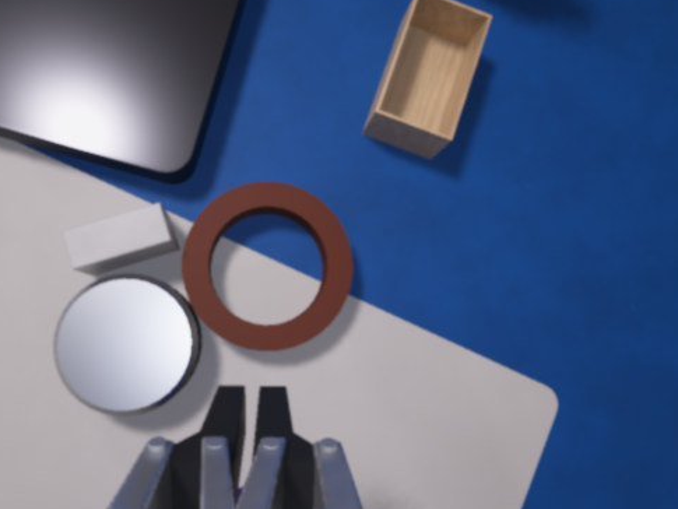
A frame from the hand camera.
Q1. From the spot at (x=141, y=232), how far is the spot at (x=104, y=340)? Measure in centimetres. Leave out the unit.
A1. 6.7

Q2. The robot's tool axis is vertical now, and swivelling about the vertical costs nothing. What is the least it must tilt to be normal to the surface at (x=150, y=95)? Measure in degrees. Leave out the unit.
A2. 0

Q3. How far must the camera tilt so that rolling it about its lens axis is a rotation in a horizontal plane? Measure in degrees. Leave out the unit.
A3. 13

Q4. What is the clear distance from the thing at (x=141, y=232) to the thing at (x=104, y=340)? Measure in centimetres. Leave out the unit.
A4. 0.8

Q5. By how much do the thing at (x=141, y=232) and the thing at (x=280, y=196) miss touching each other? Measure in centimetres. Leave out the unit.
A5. 0.6

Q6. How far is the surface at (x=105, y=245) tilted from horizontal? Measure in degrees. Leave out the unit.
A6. 0

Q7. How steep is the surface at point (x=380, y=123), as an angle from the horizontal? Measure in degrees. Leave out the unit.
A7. 90

